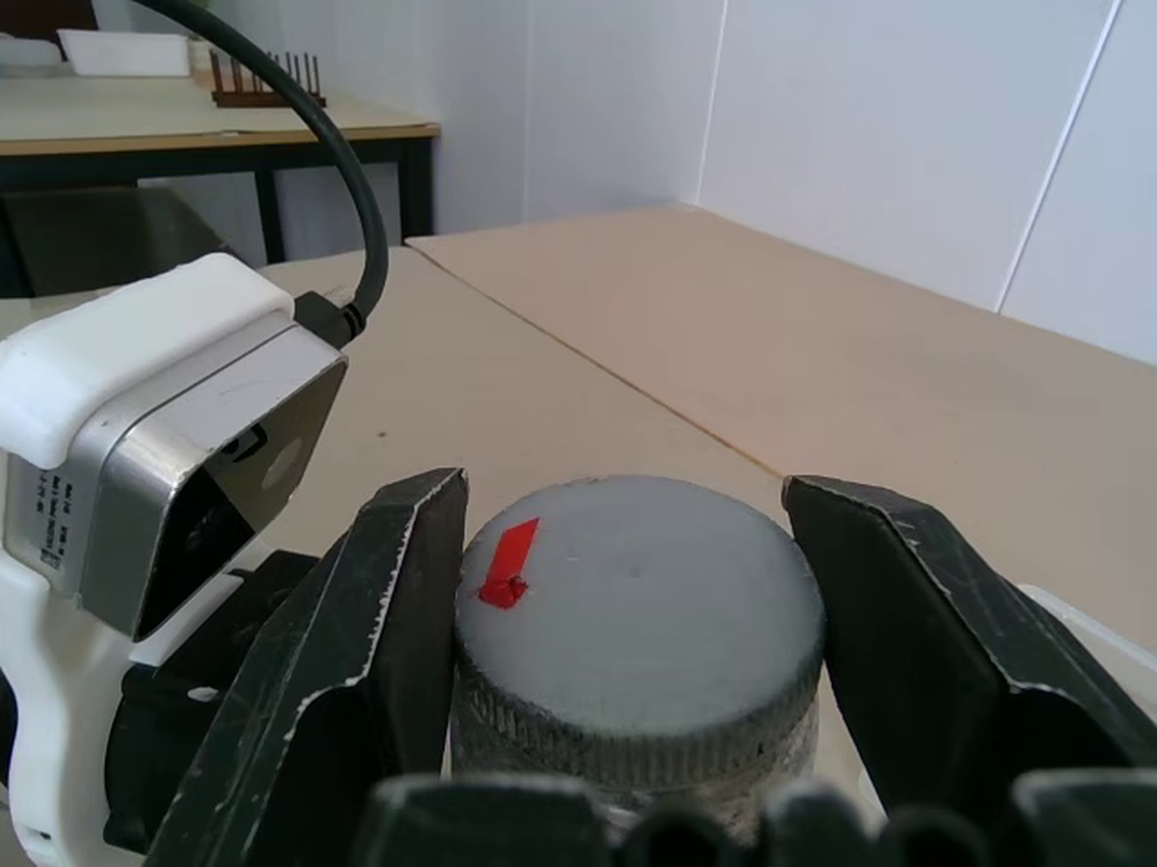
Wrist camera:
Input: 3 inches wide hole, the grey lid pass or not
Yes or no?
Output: Yes
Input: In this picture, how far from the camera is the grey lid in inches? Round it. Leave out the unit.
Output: 3
